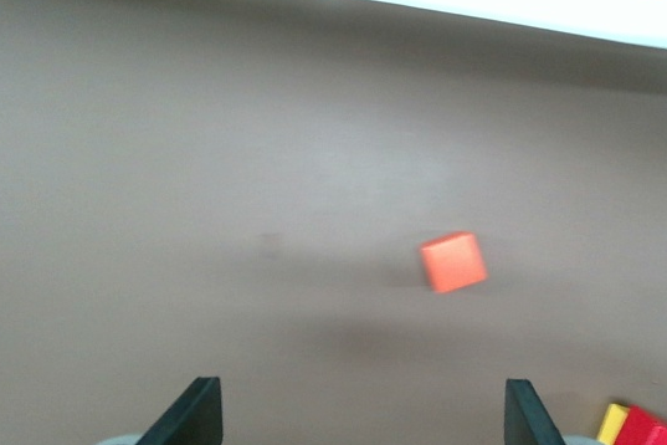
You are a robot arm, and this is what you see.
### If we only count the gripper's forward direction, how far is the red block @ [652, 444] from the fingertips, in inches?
10.8

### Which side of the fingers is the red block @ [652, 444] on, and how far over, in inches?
10.0 to the right

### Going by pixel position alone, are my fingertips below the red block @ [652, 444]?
no

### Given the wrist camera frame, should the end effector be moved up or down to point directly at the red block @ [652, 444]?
down

